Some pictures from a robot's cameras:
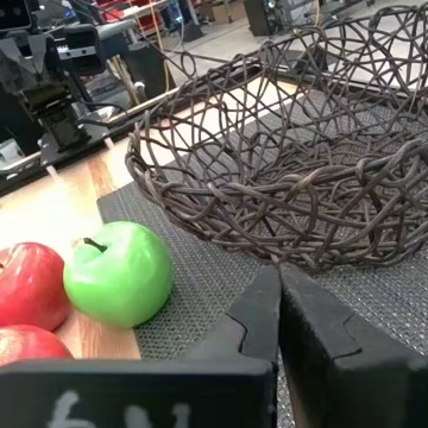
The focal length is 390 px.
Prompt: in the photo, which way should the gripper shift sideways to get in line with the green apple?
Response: left

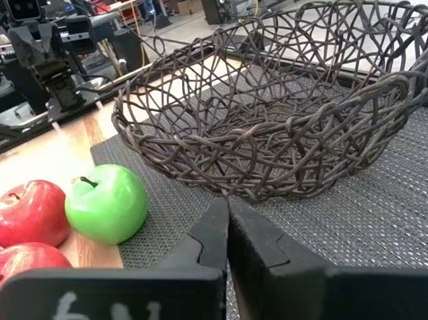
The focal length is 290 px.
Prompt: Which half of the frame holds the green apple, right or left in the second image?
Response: left

